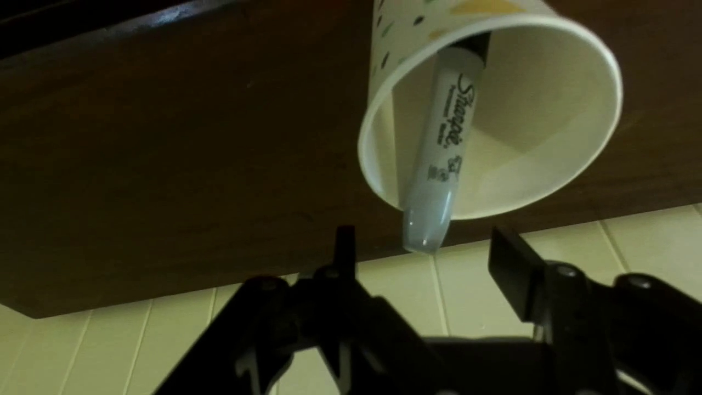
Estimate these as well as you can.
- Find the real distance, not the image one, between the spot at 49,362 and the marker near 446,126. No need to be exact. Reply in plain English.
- The Euclidean distance from the spot at 49,362 to the marker near 446,126 measures 53 cm.
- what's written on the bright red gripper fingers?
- The gripper fingers are black, with no visible writing.
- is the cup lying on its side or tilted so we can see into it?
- Yes, its open rim faces the camera.
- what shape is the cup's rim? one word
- Round
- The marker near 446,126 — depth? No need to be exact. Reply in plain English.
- The camera's distance to the marker near 446,126 comes out to 16 cm.
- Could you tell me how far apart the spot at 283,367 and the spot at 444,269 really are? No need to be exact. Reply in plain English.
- The spot at 444,269 lies at a distance from the spot at 283,367 of about 31 cm.
